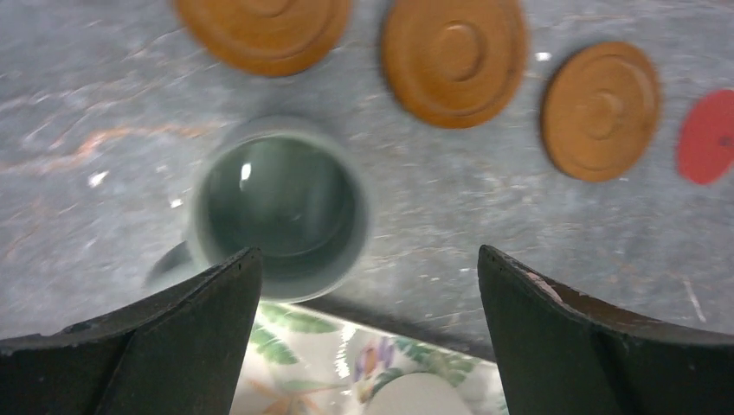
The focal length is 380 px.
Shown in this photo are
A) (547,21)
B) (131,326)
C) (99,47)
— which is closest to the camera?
(131,326)

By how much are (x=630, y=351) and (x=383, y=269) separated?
0.782 feet

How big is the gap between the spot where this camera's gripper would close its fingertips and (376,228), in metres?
0.138

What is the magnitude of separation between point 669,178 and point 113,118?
449mm

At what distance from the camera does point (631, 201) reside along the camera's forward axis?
33.6 centimetres

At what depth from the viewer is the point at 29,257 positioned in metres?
0.238

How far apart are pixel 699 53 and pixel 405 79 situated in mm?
267

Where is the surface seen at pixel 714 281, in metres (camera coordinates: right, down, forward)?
(0.353, 0.075, 0.383)

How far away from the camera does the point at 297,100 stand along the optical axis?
0.254 meters

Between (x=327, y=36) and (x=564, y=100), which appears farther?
(x=564, y=100)

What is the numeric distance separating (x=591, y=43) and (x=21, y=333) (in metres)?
0.459

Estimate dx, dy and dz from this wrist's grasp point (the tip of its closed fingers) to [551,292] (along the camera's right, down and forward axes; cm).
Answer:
(4.8, 0.3, -5.3)

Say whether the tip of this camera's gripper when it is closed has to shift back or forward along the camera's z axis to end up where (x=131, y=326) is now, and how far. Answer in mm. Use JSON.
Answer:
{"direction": "back", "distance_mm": 74}

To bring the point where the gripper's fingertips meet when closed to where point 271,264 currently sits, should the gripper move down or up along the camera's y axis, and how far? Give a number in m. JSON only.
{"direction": "down", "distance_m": 0.021}

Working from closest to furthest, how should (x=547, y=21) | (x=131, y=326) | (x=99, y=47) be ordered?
(x=131, y=326) → (x=99, y=47) → (x=547, y=21)

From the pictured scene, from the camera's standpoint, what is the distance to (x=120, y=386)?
0.217 feet

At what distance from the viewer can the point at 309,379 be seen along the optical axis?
0.976ft

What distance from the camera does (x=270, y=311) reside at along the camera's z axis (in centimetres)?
27.9

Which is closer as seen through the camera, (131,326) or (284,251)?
(131,326)

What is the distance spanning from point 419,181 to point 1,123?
26.5cm

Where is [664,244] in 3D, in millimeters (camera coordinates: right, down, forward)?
(280, 34, 357)

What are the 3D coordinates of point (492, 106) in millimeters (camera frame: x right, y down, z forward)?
(88, -75, 274)

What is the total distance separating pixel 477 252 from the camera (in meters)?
0.312

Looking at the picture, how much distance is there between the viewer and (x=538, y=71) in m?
0.288

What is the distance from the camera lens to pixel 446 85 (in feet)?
0.868

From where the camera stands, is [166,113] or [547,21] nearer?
[166,113]

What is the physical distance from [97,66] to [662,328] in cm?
29.1
